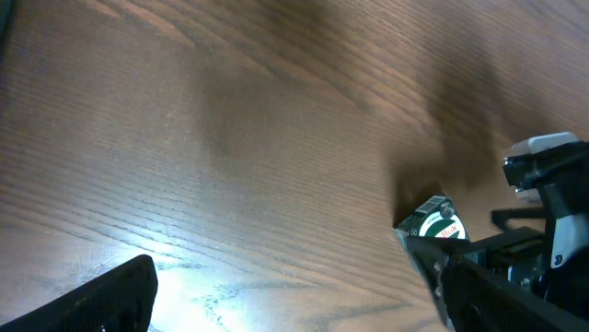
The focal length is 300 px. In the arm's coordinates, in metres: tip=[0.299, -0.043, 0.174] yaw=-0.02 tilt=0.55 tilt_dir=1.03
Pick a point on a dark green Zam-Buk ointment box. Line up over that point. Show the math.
Dark green Zam-Buk ointment box: at (434, 221)
Going straight down, the gripper lands at: (236, 207)
Offset right in the picture ≈ 0.186 m
Offset up in the picture ≈ -0.016 m
Picture right, in the arm's axes = (cos(yaw), sin(yaw)) = (cos(-0.02), sin(-0.02)) = (1.000, -0.020)
Picture up, in the arm's axes = (-sin(yaw), cos(yaw)) = (0.020, 1.000)
Move = offset right × picture right + offset up × picture up = 0.186 × (1.000, -0.020) + (-0.016) × (0.020, 1.000) = (0.186, -0.020) m
Target = tip + move = (0.299, -0.043) + (0.186, -0.020) = (0.485, -0.063) m
Length of the move = √(0.186² + (-0.020)²) = 0.187 m
Lined up to begin with (within 0.02 m)? 0.187 ≥ 0.02, so no
